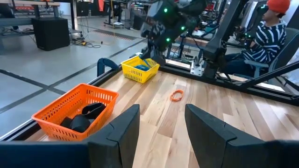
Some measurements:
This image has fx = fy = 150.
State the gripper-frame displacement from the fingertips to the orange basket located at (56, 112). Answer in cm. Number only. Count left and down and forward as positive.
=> (+21.5, +11.2, +19.0)
